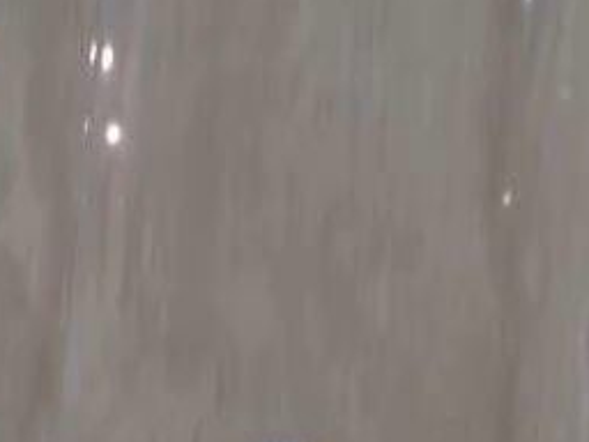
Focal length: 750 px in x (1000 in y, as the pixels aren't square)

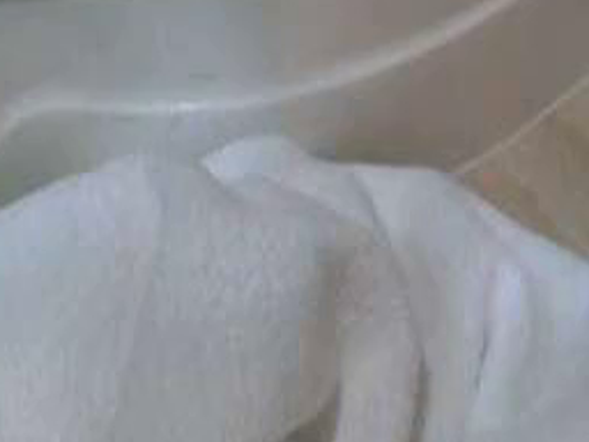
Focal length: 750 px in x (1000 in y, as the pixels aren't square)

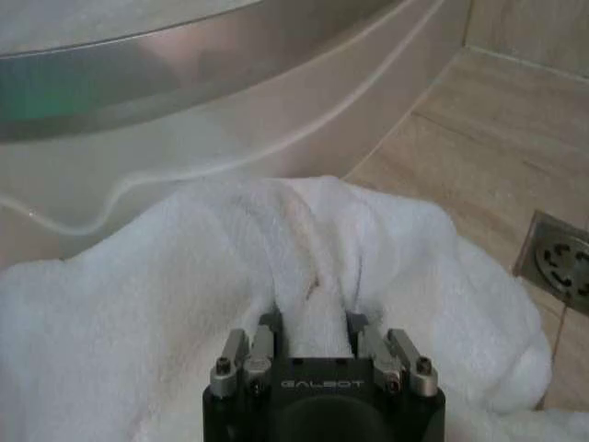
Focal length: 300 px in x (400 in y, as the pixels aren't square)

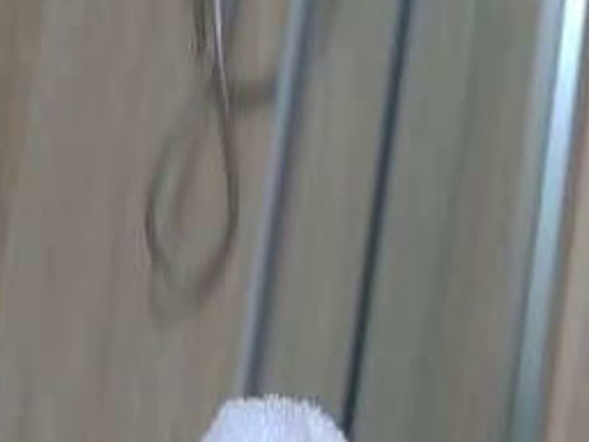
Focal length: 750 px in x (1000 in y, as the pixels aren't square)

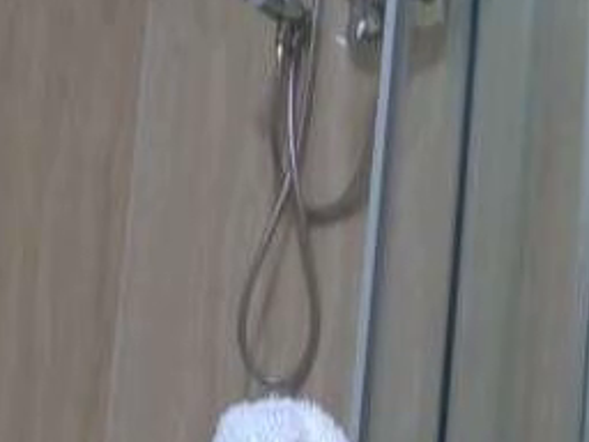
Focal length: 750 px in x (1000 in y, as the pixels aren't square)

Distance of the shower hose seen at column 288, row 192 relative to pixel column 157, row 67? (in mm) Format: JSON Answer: {"value_mm": 374}
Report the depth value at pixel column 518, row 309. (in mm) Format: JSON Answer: {"value_mm": 938}
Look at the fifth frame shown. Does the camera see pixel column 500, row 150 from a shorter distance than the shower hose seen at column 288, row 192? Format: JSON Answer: {"value": true}
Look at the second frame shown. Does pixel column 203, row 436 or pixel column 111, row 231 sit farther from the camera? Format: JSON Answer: {"value": "pixel column 111, row 231"}
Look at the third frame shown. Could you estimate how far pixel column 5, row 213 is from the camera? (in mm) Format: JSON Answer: {"value_mm": 241}
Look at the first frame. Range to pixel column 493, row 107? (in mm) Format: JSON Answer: {"value_mm": 326}
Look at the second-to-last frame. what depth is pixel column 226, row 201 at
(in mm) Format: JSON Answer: {"value_mm": 1012}
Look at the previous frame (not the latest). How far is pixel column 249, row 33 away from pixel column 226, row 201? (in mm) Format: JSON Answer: {"value_mm": 179}
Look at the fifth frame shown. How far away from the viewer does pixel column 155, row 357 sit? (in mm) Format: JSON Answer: {"value_mm": 1276}
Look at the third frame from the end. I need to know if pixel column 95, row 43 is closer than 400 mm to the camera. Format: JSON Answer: {"value": true}
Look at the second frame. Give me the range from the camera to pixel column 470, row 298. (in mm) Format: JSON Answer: {"value_mm": 248}
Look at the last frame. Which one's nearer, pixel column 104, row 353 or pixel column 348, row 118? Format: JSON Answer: {"value": "pixel column 348, row 118"}
